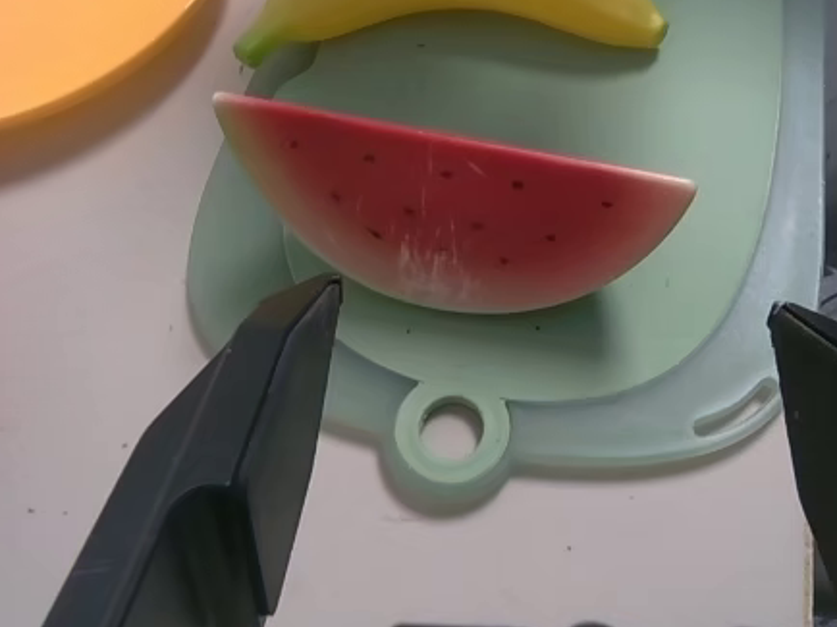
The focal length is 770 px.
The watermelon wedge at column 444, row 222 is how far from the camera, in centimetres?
Its depth is about 20.4 centimetres.
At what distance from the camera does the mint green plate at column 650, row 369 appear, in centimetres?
I'd estimate 22.3 centimetres.
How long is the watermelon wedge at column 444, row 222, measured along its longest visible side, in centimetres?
It measures roughly 10.6 centimetres.
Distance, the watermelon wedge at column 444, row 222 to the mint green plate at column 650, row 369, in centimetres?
I get 7.4 centimetres.
